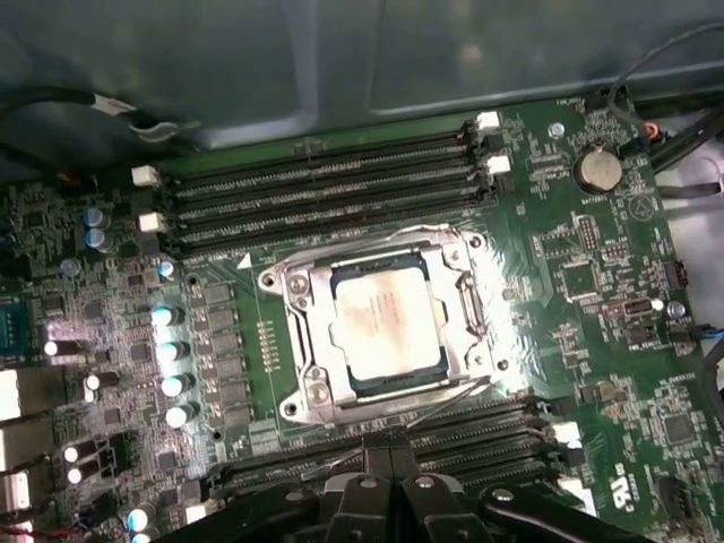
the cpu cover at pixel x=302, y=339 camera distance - 19.0 cm
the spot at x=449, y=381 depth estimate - 19.1 cm
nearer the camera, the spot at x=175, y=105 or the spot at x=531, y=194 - The spot at x=175, y=105
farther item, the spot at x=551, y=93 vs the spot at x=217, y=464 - The spot at x=551, y=93
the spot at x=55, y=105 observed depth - 14.9 cm
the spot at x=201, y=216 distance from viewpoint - 19.5 cm
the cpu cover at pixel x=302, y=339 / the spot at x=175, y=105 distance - 10.5 cm
